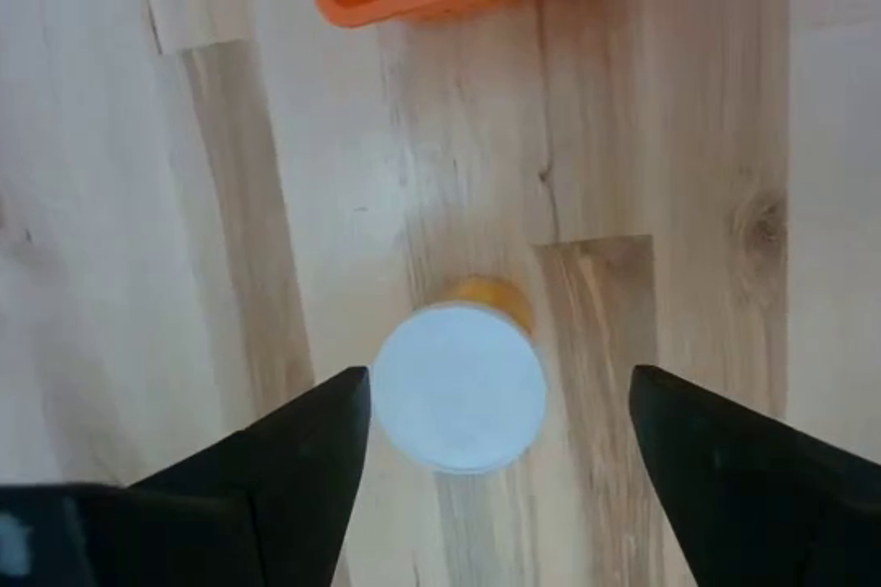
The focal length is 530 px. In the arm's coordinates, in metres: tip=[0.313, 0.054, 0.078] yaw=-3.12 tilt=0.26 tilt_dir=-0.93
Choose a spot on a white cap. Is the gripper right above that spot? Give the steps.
White cap: at (459, 385)
Spot straight below the gripper: (511, 364)
Gap right in the picture ~ -0.013 m
Gap up in the picture ~ -0.006 m
Picture right, in the arm's axes = (cos(yaw), sin(yaw)) = (cos(-3.12), sin(-3.12)) = (-1.000, -0.022)
Picture up, in the arm's axes = (-sin(yaw), cos(yaw)) = (0.022, -1.000)
Move = gap right * picture right + gap up * picture up = -0.013 * (-1.000, -0.022) + (-0.006) * (0.022, -1.000) = (0.013, 0.006) m
Target = tip + move = (0.313, 0.054) + (0.013, 0.006) = (0.326, 0.060) m
Length of the move = sqrt(0.013**2 + 0.006**2) = 0.014 m
Lined up (within 0.02 m)? 0.014 < 0.02, so yes
